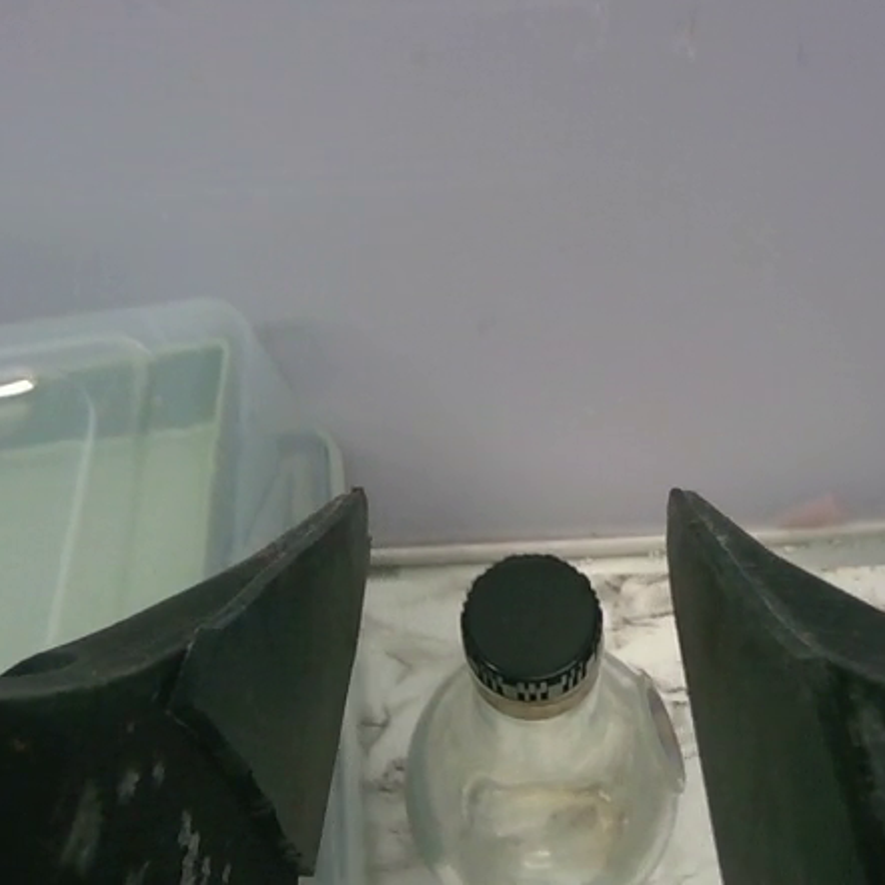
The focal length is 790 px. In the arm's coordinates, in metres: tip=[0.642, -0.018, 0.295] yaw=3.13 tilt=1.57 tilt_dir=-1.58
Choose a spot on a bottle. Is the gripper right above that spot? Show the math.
Bottle: at (543, 755)
Going straight down, the gripper lands at: (519, 560)
Offset right in the picture ≈ 0.004 m
Offset up in the picture ≈ -0.024 m
Picture right, in the arm's axes = (cos(yaw), sin(yaw)) = (cos(3.13), sin(3.13)) = (-1.000, 0.012)
Picture up, in the arm's axes = (-sin(yaw), cos(yaw)) = (-0.012, -1.000)
Move = offset right * picture right + offset up * picture up = 0.004 * (-1.000, 0.012) + (-0.024) * (-0.012, -1.000) = (-0.004, 0.024) m
Target = tip + move = (0.642, -0.018) + (-0.004, 0.024) = (0.638, 0.006) m
Length of the move = sqrt((-0.004)^2 + 0.024^2) = 0.024 m
Lined up (within 0.02 m)? 0.024 >= 0.02, so no
